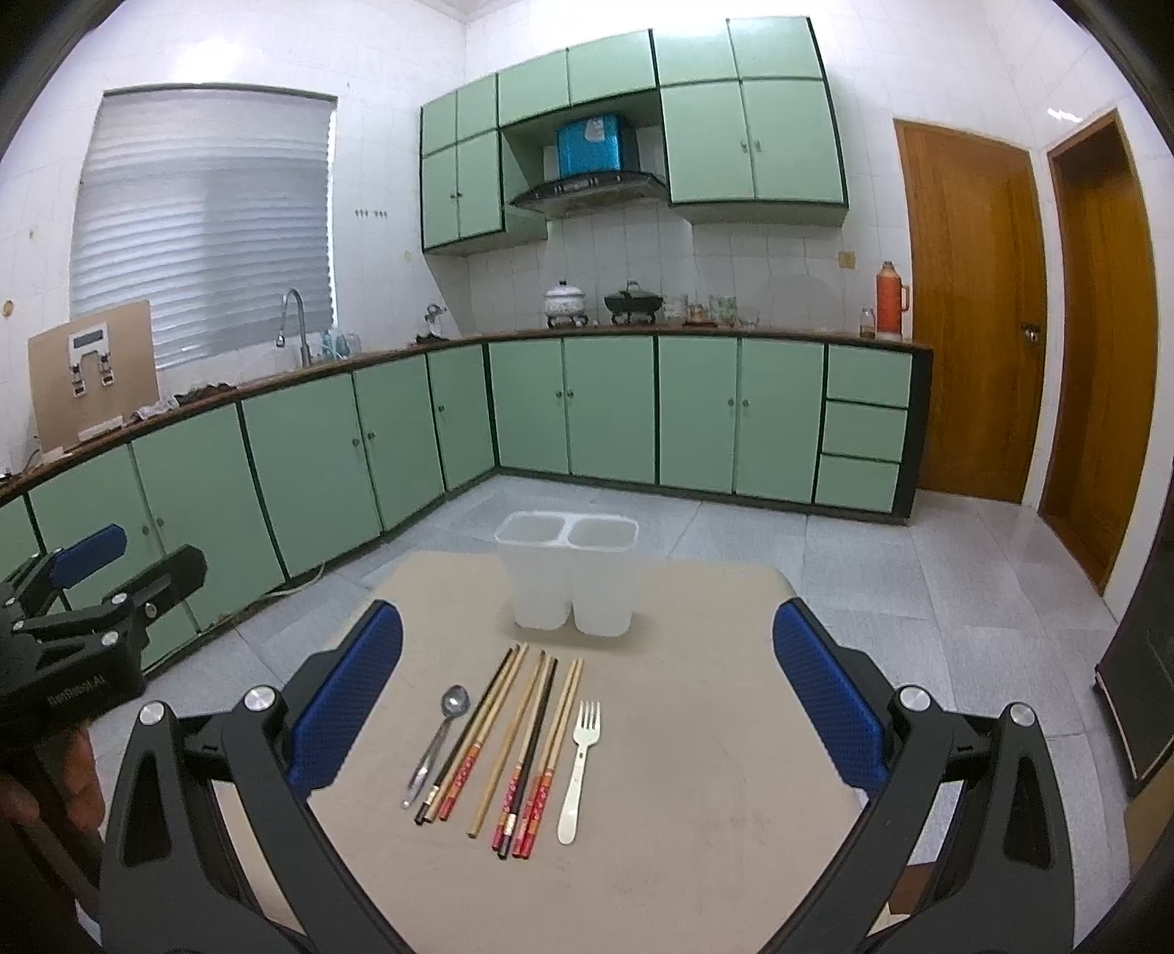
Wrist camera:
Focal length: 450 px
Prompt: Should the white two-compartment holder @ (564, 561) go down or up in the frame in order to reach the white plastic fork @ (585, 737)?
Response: Down.

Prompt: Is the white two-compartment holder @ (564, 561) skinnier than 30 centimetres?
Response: Yes.

